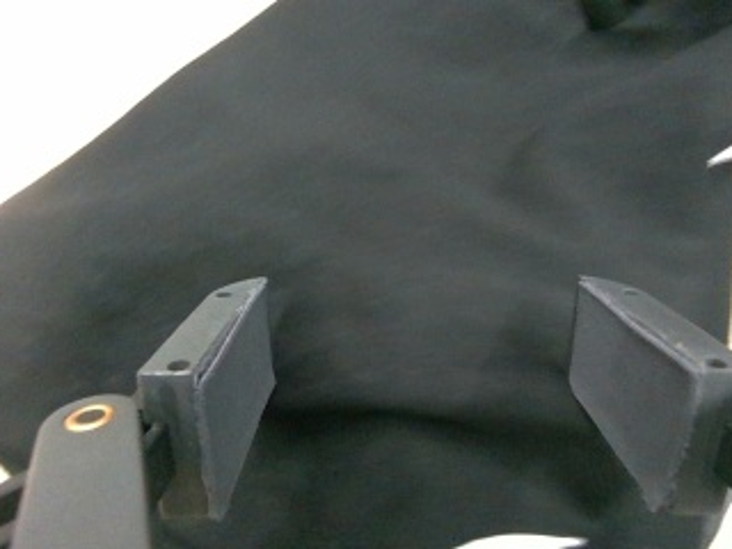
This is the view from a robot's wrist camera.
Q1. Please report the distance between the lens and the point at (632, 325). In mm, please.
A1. 82mm.

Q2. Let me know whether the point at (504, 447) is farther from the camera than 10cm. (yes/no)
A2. Yes.

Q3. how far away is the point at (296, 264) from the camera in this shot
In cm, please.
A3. 17.6cm.

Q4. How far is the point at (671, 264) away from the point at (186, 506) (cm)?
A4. 18.0cm.

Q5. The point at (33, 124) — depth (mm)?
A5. 190mm.

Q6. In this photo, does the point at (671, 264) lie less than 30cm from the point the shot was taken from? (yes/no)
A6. Yes.

